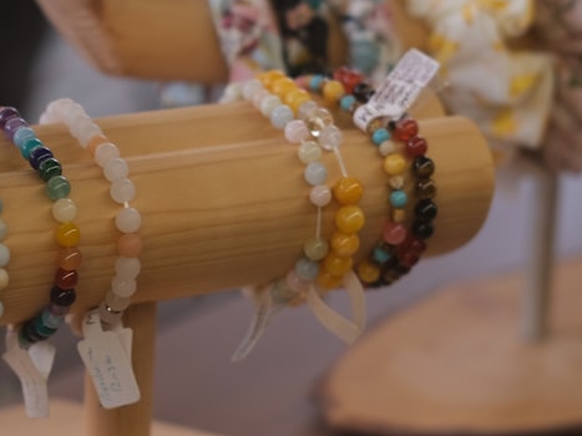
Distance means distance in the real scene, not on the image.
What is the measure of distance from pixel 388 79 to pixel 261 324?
11cm

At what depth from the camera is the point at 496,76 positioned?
67 cm

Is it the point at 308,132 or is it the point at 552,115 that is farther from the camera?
the point at 552,115

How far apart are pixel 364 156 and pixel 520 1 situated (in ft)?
0.53

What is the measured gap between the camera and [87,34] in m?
0.60

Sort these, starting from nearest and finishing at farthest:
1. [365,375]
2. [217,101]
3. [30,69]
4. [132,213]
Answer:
[132,213]
[217,101]
[365,375]
[30,69]

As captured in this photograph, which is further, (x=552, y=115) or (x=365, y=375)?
(x=365, y=375)

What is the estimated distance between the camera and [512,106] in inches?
27.1

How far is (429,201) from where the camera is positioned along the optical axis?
560 millimetres

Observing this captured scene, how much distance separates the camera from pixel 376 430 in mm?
796

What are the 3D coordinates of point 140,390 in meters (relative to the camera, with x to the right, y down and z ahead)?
(-0.06, 0.07, 0.59)

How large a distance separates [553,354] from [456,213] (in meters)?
0.32

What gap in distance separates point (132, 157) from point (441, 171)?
0.12m

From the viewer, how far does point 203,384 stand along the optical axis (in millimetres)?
845

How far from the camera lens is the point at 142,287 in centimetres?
53

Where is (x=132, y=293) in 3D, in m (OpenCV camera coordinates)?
(-0.06, 0.03, 0.52)

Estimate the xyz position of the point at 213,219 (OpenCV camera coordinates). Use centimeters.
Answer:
(-3, 0, 52)

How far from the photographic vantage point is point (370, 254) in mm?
571

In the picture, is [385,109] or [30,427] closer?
[385,109]

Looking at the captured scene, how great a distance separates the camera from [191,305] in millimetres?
1692

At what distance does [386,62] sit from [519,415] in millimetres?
256

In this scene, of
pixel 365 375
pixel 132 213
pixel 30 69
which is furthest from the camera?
pixel 30 69

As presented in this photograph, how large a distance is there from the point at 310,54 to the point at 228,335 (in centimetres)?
29
